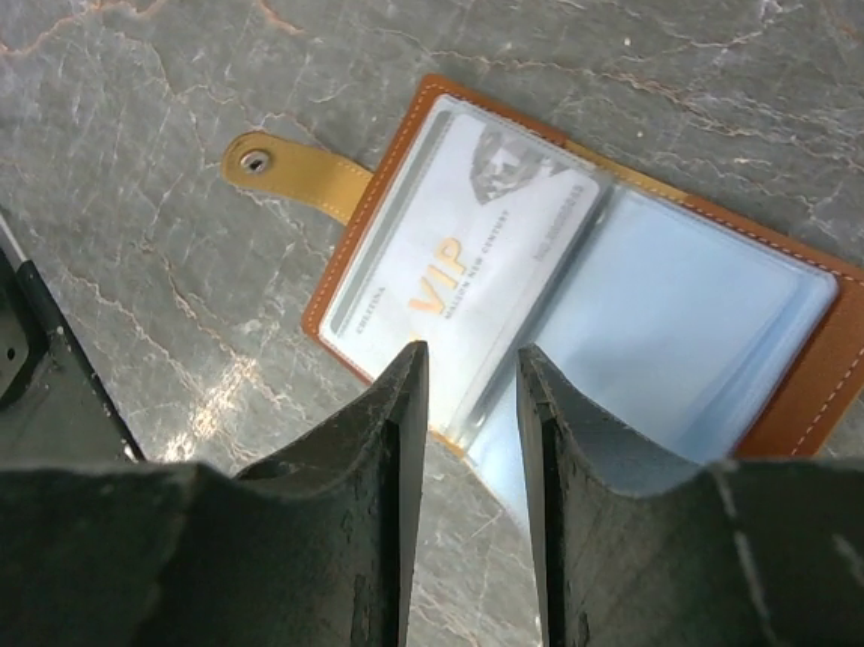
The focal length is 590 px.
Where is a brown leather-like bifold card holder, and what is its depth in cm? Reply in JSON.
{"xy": [848, 315], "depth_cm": 14.7}
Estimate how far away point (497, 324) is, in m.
0.18
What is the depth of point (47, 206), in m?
0.30
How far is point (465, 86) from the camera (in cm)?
20.0
